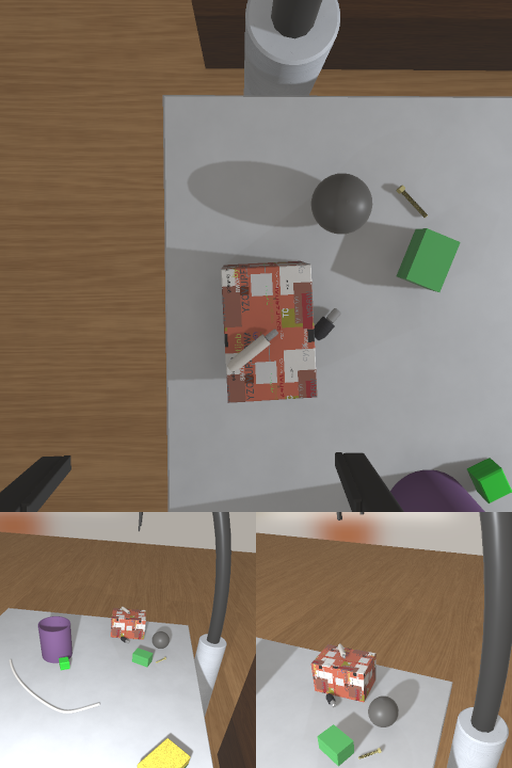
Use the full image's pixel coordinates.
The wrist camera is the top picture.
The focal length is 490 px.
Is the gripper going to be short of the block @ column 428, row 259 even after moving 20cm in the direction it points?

yes

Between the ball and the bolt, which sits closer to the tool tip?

the ball

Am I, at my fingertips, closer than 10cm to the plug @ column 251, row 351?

no

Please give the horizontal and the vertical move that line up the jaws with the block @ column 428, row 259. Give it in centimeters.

17.9cm to the right and 5.0cm up

